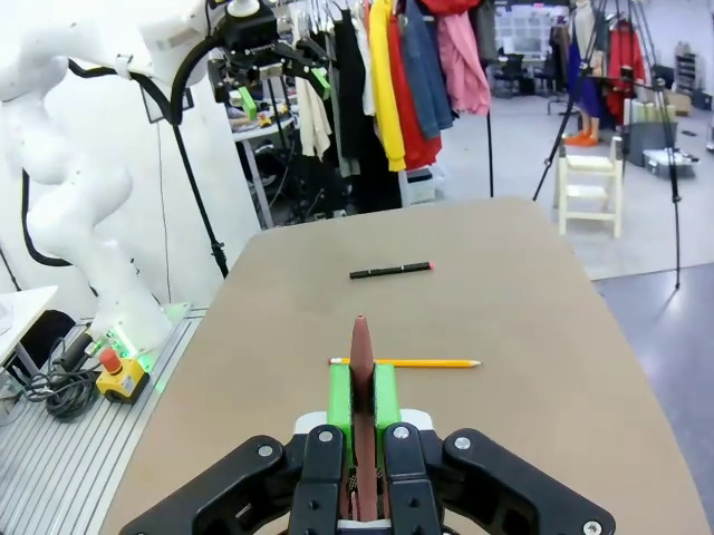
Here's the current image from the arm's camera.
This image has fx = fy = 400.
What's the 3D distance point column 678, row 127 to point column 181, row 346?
5.95 m.
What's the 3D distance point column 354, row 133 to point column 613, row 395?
1.58 m.
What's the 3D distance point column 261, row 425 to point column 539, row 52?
6.40 m.
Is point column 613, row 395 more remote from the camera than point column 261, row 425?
No.
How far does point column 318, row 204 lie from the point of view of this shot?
3.15 m.
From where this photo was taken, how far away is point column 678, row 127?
3.87 m.
